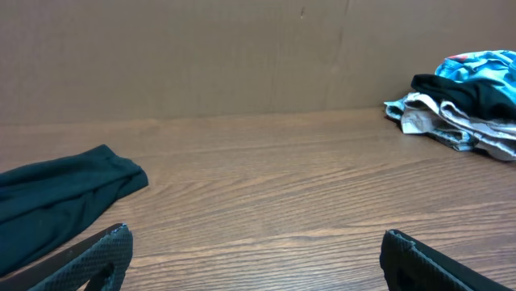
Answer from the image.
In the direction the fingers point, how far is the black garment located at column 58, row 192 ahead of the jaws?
approx. 7.6 inches
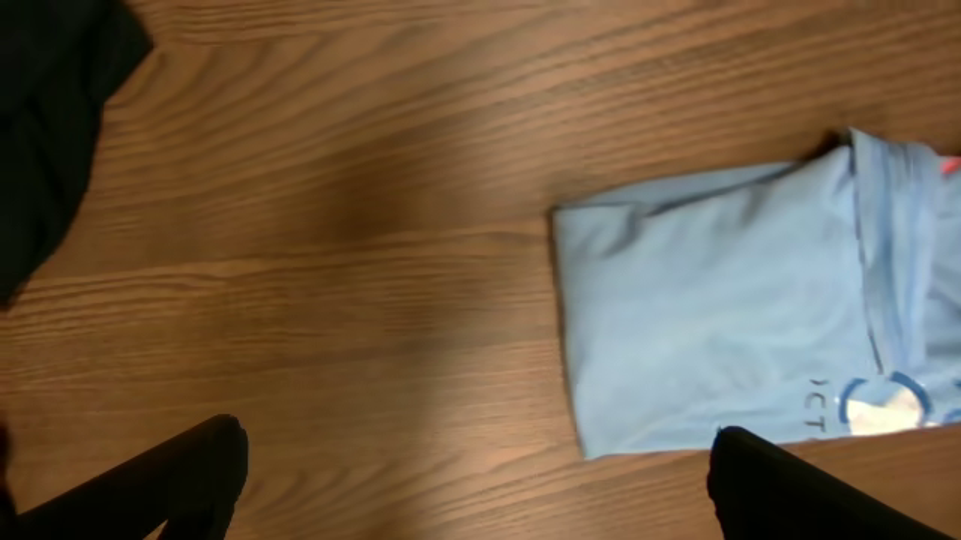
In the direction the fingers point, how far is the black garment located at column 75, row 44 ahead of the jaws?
approx. 8.2 inches
